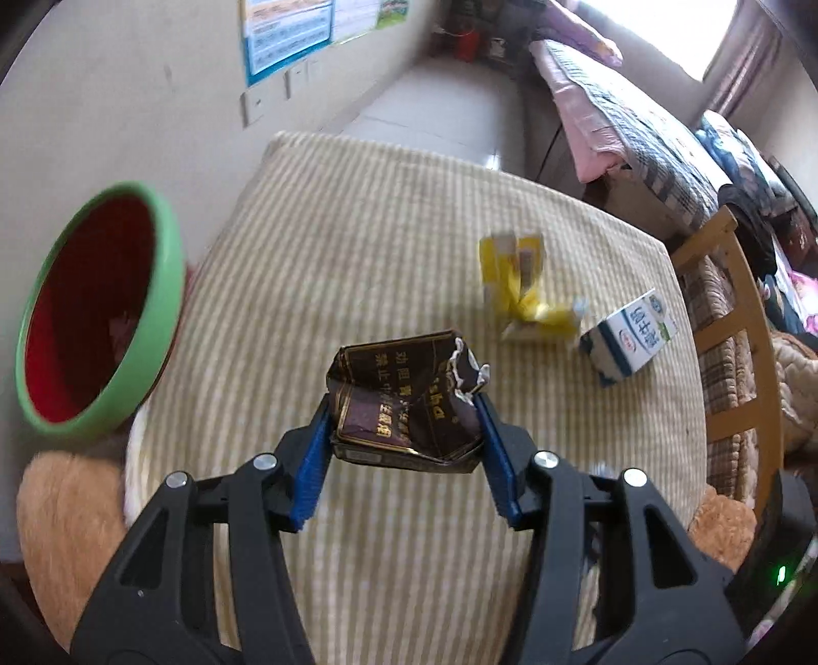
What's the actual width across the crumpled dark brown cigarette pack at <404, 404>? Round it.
About 5 cm.

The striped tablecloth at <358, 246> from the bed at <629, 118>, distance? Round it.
About 80 cm.

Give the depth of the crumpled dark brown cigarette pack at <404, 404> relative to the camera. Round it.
About 10 cm.

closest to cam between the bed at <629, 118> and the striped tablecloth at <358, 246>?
The striped tablecloth.

